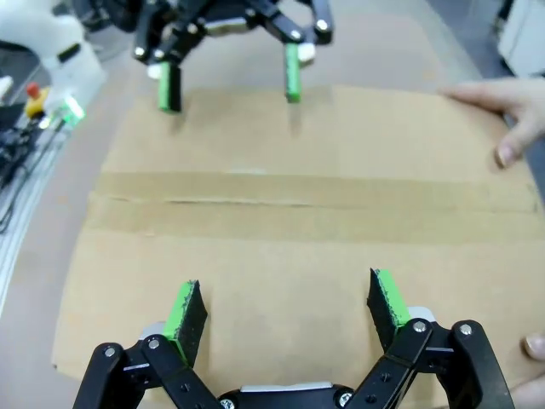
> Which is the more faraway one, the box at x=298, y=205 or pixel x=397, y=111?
pixel x=397, y=111
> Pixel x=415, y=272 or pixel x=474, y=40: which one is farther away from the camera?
pixel x=474, y=40
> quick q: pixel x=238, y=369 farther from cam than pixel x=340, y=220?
no
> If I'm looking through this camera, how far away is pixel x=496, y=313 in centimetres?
13.8
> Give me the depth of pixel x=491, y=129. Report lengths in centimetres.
21.5
